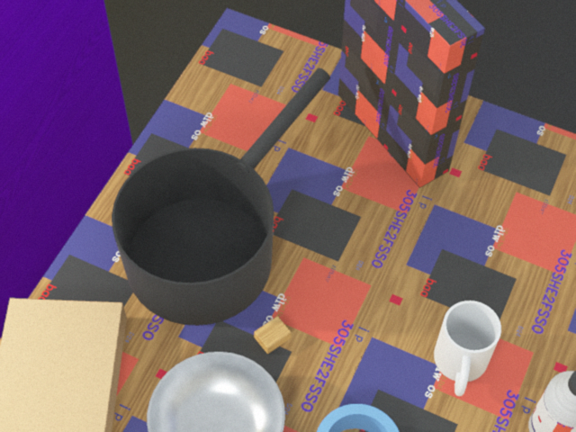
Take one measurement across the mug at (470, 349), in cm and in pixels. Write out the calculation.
Actual size ≈ 6.4 cm
Opposite edges: (439, 336), (489, 358)
Size in the image = √((489 - 439)² + (358 - 336)²) = 55 px
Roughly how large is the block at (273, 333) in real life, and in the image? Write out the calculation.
Actual size ≈ 3.9 cm
Opposite edges: (260, 343), (285, 326)
Size in the image = √((285 - 260)² + (343 - 326)²) = 30 px
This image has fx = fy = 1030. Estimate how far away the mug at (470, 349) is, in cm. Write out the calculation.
Distance = focal length · actual size / size in the image = 1030 · 6.4 / 55 = 119.9 cm
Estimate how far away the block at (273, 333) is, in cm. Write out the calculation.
Distance = focal length · actual size / size in the image = 1030 · 3.9 / 30 = 133.9 cm
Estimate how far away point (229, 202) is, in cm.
140.5
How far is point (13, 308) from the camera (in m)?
1.278
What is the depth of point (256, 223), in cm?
139.4
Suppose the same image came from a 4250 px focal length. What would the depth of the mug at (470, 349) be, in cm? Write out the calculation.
Distance = focal length · actual size / size in the image = 4250 · 6.4 / 55 = 494.5 cm
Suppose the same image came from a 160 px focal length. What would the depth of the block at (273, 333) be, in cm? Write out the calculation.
Distance = focal length · actual size / size in the image = 160 · 3.9 / 30 = 20.8 cm
